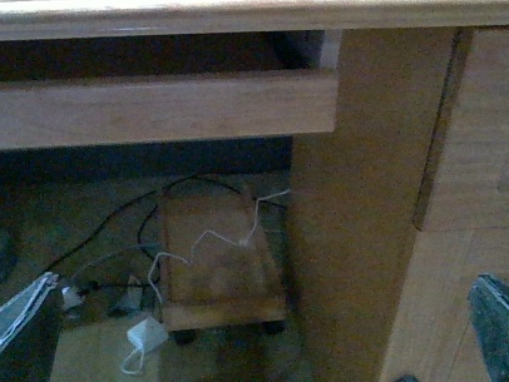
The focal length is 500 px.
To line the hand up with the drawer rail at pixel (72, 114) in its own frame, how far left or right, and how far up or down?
Left 0.116 metres, then down 0.068 metres
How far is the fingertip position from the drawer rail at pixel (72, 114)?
Around 0.292 metres
